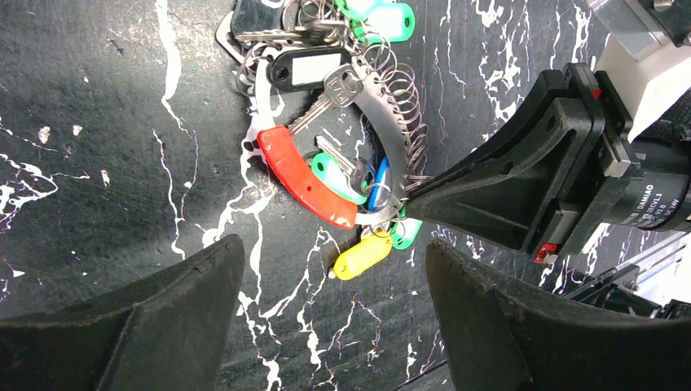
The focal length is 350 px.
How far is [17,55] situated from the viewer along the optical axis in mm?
140

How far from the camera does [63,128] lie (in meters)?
0.153

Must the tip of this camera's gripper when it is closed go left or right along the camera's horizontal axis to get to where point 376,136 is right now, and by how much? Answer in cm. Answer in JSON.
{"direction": "right", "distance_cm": 2.7}

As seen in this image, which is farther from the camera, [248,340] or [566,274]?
[566,274]

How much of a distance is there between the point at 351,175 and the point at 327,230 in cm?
4.0

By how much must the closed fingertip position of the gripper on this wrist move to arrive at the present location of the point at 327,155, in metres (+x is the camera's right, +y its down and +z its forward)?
(-0.005, -0.044, 0.071)

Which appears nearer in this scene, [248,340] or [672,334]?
[672,334]

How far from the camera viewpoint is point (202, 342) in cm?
10.3

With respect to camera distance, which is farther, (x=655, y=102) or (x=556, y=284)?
(x=556, y=284)

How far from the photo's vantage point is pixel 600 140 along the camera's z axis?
0.161 m

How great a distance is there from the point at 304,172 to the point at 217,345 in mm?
106

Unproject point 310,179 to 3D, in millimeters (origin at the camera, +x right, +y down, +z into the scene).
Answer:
(-16, -11, 200)

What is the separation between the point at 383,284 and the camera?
28.0cm

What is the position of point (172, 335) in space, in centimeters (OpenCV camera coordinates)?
(-4.0, 3.3, 8.5)

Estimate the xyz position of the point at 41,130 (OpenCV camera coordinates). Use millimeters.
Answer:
(-128, -29, 150)

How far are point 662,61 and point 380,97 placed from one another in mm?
133

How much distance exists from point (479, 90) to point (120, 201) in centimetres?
25.7

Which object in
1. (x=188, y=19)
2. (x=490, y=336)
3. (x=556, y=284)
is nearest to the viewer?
(x=490, y=336)

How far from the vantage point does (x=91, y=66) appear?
0.499 feet

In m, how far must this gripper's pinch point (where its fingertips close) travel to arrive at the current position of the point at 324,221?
0.087

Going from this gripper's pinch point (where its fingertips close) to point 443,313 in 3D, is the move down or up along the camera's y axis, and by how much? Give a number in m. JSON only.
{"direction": "down", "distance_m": 0.022}

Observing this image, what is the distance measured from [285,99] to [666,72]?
172 millimetres

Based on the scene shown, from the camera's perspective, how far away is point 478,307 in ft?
0.303

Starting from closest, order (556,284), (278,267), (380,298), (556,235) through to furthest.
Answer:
(556,235) → (278,267) → (380,298) → (556,284)

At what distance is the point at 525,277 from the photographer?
1.293ft

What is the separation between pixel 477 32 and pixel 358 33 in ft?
0.360

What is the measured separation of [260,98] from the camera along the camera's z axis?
190mm
